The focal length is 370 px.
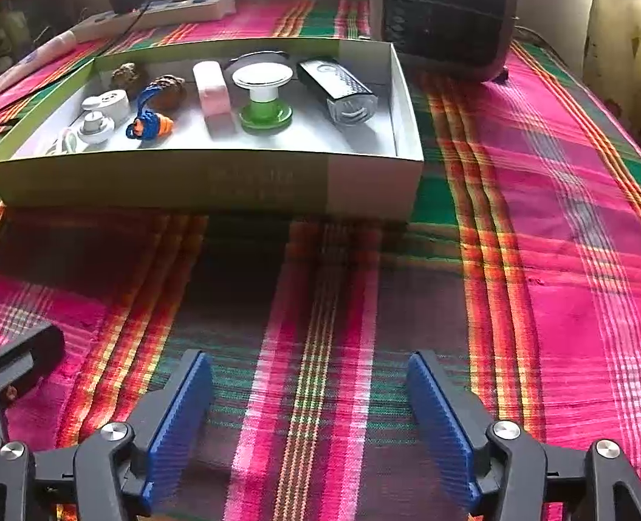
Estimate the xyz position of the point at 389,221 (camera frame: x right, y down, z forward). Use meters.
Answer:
(0.031, -0.017, 0.164)

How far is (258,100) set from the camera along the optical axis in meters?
0.200

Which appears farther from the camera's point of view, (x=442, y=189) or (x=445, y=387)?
(x=442, y=189)

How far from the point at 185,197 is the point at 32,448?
0.127 m

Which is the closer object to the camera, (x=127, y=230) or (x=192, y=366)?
(x=192, y=366)

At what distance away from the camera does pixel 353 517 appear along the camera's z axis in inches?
3.65

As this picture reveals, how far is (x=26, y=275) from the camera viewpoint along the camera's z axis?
143 mm

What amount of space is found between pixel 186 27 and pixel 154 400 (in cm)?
44.5

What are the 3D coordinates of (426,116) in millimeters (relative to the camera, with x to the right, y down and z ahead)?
(71, -95, 229)

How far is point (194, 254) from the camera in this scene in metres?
0.153

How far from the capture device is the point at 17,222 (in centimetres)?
16.5

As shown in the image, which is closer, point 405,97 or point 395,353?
point 395,353

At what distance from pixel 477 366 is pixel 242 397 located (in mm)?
83

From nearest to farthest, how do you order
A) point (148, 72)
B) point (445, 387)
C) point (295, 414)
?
1. point (445, 387)
2. point (295, 414)
3. point (148, 72)

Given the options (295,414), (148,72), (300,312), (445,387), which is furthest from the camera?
(148,72)

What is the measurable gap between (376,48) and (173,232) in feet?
0.609

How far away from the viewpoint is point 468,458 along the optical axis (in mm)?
68

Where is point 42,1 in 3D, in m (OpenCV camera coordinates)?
(-0.463, -0.442, 0.382)

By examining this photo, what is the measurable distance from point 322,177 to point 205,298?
0.218ft

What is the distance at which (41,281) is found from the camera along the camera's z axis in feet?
0.465

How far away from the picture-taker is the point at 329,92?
0.199 metres

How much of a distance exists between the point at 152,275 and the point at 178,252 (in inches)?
0.61

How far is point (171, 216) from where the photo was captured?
0.164 m
